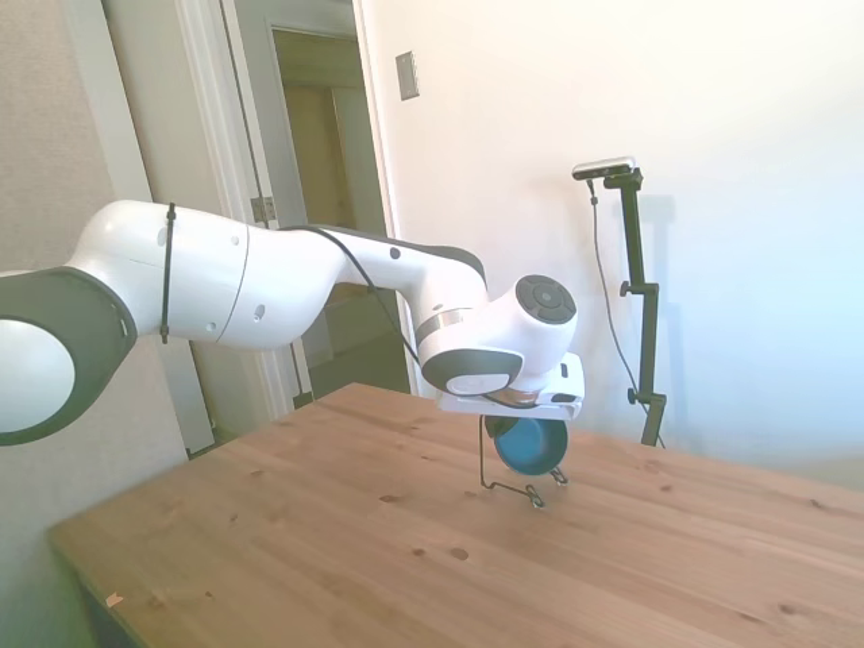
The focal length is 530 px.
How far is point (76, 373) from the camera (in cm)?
33.0
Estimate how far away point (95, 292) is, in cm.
35.4
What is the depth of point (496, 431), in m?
0.806
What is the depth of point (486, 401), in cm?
71.9
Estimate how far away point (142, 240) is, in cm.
38.7
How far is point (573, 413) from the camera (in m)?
0.726
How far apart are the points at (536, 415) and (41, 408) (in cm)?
57.2
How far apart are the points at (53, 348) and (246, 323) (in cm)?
13.8
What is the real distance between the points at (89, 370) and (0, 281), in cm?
7.7
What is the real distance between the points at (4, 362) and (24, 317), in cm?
2.8
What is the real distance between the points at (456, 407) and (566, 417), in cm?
15.4
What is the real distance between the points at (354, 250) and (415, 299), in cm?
10.6
